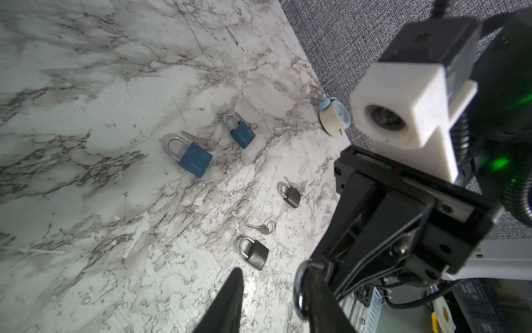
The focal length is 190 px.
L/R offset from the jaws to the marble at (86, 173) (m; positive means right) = -0.196
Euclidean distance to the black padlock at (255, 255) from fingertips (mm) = 197
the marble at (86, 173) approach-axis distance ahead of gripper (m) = 0.115
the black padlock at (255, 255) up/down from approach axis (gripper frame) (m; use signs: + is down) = 0.142
